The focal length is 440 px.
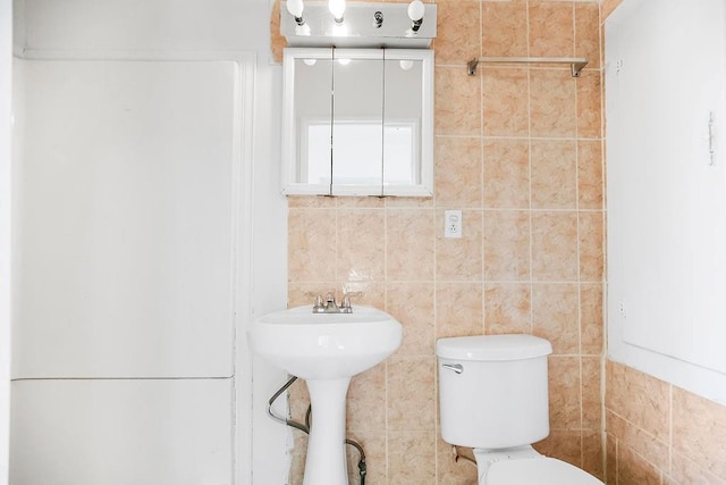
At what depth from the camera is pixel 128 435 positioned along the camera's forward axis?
60.5 inches

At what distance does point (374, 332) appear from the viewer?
1.25 metres

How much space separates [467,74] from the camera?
5.41ft

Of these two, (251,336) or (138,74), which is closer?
(251,336)

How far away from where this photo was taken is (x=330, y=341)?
1.19m

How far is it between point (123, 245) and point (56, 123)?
0.49m

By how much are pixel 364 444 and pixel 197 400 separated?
2.04ft

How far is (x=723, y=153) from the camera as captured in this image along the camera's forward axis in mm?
1118

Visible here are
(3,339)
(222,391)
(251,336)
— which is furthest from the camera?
(222,391)

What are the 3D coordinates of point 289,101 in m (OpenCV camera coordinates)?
(-0.26, -0.50, 1.57)

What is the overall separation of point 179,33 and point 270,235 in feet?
2.71

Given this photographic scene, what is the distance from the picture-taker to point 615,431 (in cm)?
157

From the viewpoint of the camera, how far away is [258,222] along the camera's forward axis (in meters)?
1.61

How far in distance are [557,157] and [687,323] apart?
2.36 ft

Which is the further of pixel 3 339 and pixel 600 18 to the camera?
pixel 600 18

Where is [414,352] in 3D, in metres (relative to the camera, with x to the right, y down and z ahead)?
(0.19, 0.41, 1.62)

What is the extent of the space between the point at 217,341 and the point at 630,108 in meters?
1.65

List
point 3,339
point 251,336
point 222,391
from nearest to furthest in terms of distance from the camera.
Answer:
point 3,339
point 251,336
point 222,391

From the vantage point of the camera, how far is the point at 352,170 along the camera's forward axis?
157cm

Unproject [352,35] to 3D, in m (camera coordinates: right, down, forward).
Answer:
(-0.04, -0.72, 1.52)

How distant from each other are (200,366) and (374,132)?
1.04 metres

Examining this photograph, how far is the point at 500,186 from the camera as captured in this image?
5.41 feet
